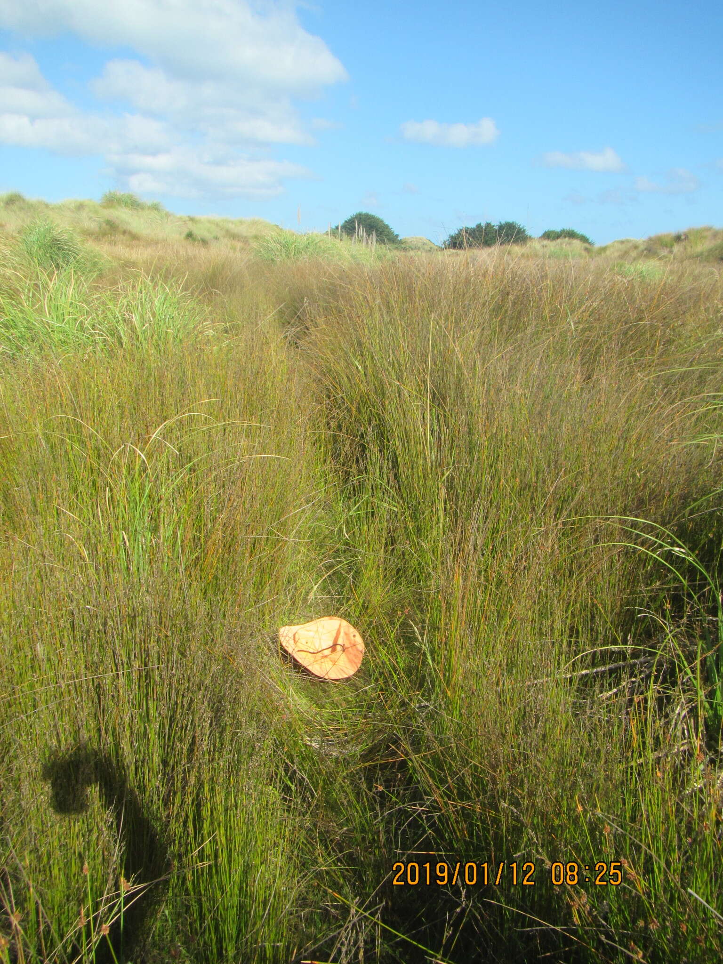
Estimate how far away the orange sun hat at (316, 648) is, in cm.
205.9
